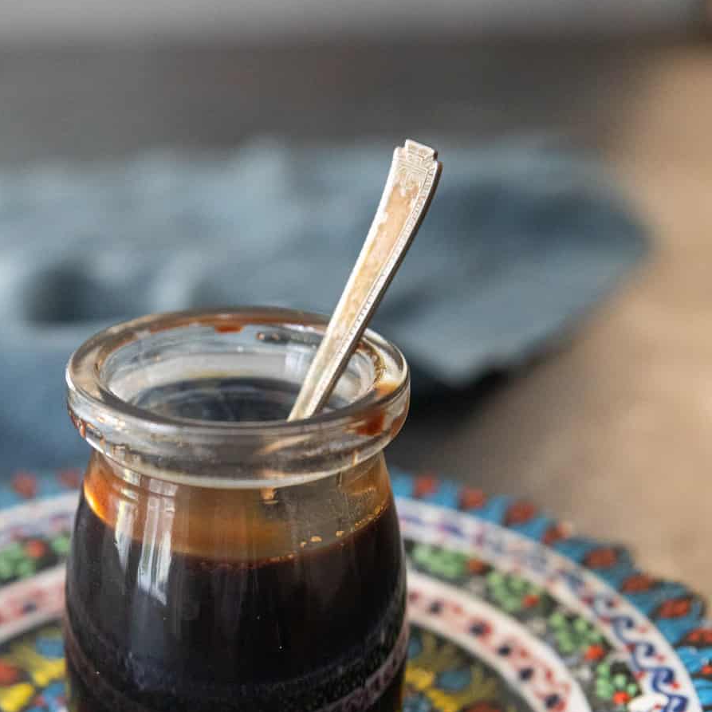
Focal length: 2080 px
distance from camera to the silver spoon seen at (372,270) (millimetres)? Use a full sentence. The z-distance from the camera to the silver spoon seen at (372,270) is 349 mm.
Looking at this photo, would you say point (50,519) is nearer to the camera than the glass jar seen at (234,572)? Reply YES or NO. NO
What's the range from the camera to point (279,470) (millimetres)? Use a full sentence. The camera is separated from point (279,470) by 332 mm.
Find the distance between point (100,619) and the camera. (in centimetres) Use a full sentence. The depth of point (100,619) is 35.6 cm.
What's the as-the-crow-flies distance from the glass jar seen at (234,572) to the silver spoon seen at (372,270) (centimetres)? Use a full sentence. Taking depth into account, the glass jar seen at (234,572) and the silver spoon seen at (372,270) are 5.6 cm apart.
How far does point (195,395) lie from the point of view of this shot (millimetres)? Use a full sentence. Point (195,395) lies at roughly 379 mm from the camera.
